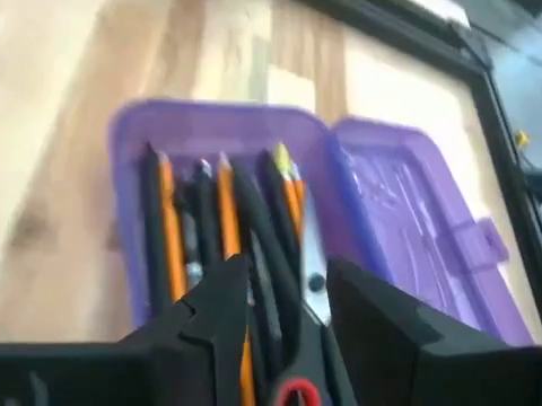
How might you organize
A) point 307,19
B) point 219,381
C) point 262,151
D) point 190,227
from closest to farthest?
point 219,381 < point 190,227 < point 262,151 < point 307,19

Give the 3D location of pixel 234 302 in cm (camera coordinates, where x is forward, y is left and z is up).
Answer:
(7.6, 0.8, -2.1)

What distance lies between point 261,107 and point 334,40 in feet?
0.62

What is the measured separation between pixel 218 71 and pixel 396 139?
0.16 m

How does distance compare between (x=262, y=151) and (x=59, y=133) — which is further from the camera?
(x=262, y=151)

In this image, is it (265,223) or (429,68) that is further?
(429,68)

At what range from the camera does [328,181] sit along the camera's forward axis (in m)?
0.26

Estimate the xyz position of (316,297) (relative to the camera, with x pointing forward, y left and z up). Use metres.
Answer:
(0.206, -0.025, -0.053)

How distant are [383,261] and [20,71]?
0.799 ft

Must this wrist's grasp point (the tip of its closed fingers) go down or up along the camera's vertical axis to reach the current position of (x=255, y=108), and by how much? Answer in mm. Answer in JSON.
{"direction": "up", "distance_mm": 77}

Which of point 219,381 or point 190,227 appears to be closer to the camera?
point 219,381

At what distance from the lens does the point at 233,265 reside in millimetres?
94

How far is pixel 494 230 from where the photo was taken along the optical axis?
12.02 inches

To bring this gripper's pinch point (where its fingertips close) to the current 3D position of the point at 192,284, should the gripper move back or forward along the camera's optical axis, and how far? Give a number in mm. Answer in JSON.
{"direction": "forward", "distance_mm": 78}

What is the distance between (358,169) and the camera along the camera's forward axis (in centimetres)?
29.9

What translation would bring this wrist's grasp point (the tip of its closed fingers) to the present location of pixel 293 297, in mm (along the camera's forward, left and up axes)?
(95, -7, -34)

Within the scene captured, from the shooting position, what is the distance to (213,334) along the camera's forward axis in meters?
0.06

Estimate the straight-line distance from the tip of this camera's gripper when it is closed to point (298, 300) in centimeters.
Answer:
10.0

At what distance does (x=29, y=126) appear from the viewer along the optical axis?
0.20 m

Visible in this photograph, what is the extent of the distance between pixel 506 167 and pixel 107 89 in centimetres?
38.6

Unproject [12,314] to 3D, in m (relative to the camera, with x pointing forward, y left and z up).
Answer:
(0.156, 0.115, -0.050)

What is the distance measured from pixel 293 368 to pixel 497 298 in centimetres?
20.8

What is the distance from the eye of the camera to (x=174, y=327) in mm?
62

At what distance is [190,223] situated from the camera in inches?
7.88

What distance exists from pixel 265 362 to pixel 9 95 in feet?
0.67

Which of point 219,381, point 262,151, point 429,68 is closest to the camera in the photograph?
point 219,381

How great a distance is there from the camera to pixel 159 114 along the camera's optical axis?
0.20m
